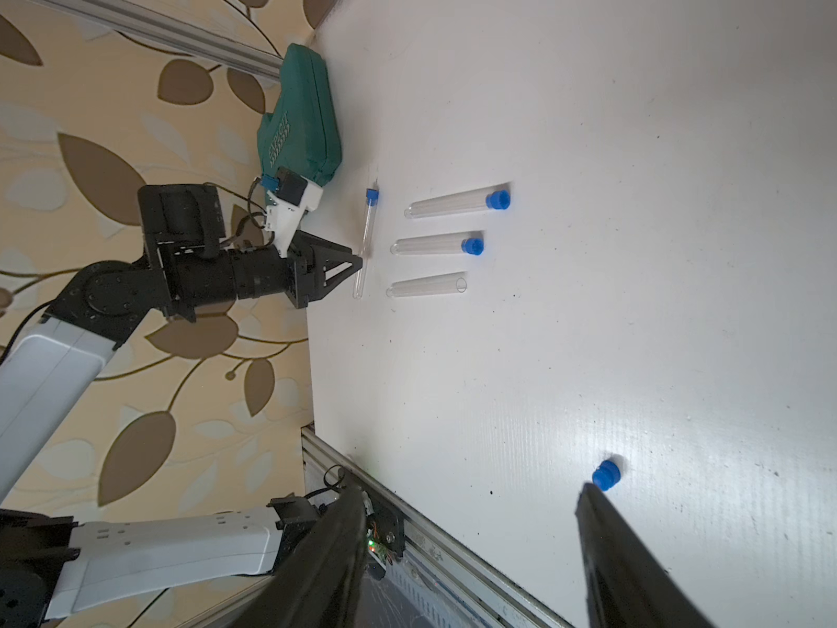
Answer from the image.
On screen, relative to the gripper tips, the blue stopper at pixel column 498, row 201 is higher.
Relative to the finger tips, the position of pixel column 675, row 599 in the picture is lower.
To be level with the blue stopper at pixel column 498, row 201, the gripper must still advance 26 cm.
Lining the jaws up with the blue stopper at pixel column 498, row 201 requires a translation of 3 cm to the right and 3 cm up.
